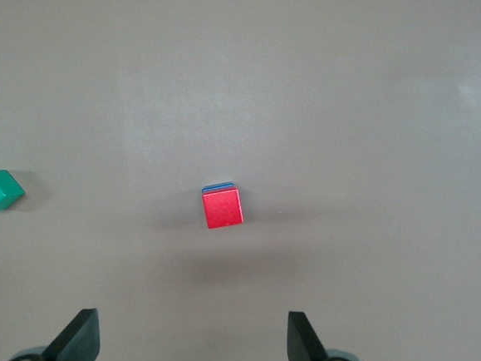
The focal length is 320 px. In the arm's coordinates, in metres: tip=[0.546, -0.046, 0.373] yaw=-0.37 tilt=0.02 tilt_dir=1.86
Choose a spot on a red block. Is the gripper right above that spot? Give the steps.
Red block: pixel (223, 211)
Spot straight below the gripper: (209, 223)
Gap right in the picture ≈ 0.019 m
Gap up in the picture ≈ 0.016 m
Picture right, in the arm's axes = (cos(yaw), sin(yaw)) = (cos(-0.37), sin(-0.37)) = (0.932, -0.362)
Picture up, in the arm's axes = (-sin(yaw), cos(yaw)) = (0.362, 0.932)
Move = gap right × picture right + gap up × picture up = 0.019 × (0.932, -0.362) + 0.016 × (0.362, 0.932) = (0.024, 0.008) m
New position = tip + move = (0.546, -0.046) + (0.024, 0.008) = (0.570, -0.038) m
Distance to move = √(0.024² + 0.008²) = 0.025 m
Lined up (within 0.02 m)? 0.025 ≥ 0.02, so no
